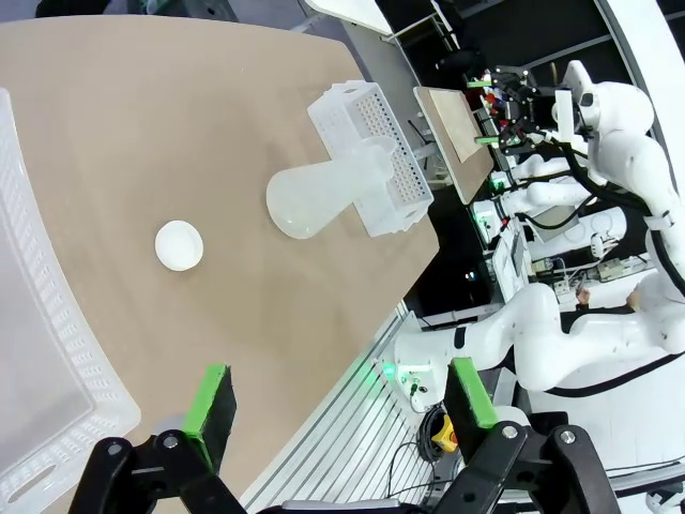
please estimate depth for pixel (231, 63)
No need to be exact.
roughly 536 millimeters
I'd like the distance from the camera to pixel (217, 387). No need to be exact.
roughly 123 millimeters
Please report the distance between the lens and pixel (102, 432). No need to be exact.
roughly 228 millimeters
